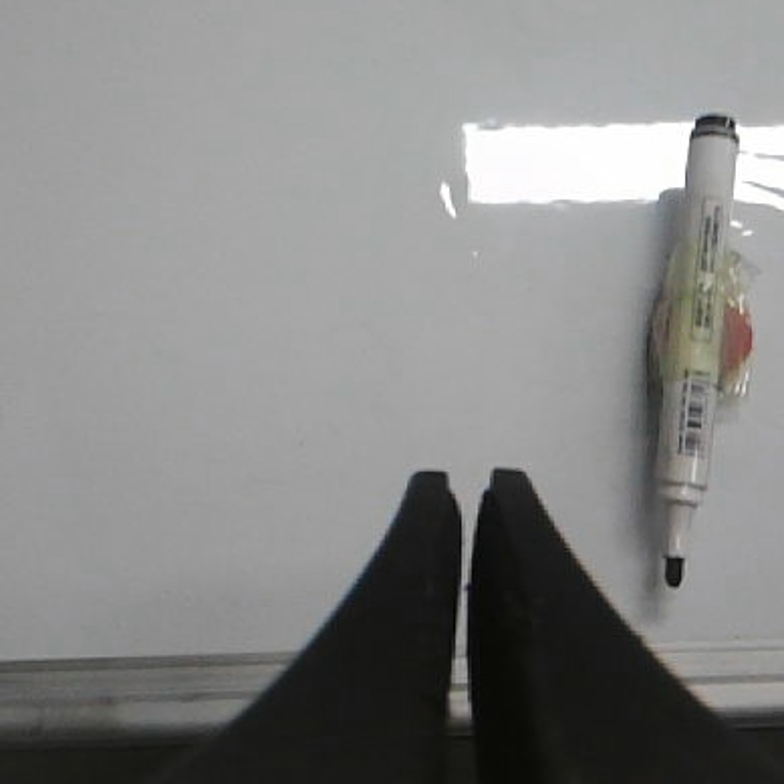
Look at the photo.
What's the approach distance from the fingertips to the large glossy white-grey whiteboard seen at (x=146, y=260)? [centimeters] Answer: Roughly 19.1 centimeters ahead of the tips.
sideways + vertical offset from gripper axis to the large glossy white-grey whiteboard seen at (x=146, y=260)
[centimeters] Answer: Move 9.6 centimeters to the left and 3.6 centimeters down.
